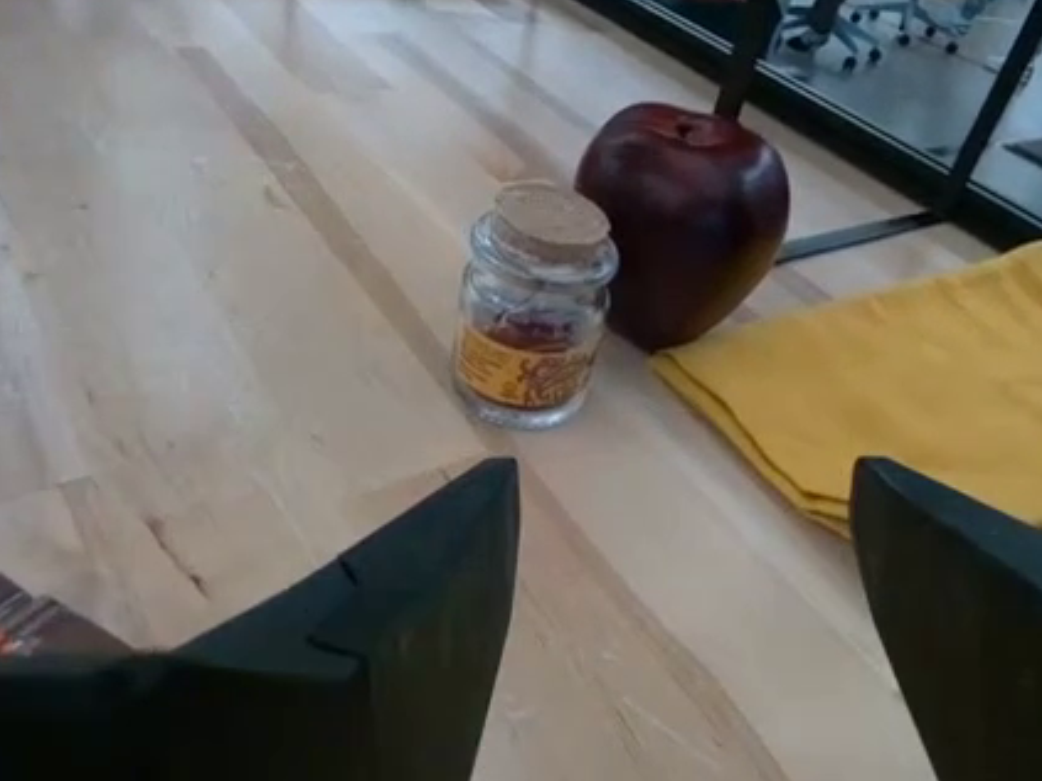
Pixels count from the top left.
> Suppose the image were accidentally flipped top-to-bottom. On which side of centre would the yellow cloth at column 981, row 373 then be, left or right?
right
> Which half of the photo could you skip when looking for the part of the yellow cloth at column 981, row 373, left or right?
left
